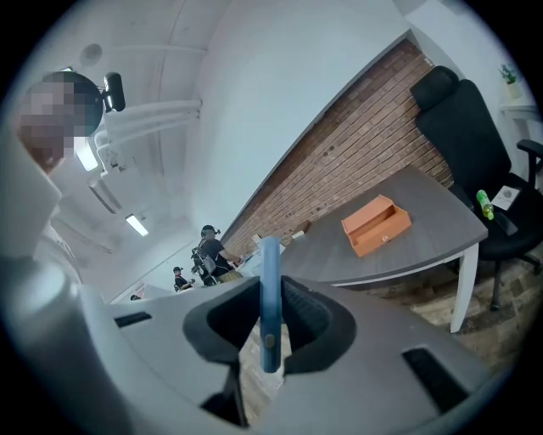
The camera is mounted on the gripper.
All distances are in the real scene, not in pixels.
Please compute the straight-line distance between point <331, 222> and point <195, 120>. 6.8 ft.
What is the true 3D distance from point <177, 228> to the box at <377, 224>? 16.4 ft.
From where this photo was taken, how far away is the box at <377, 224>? 1.5 ft.
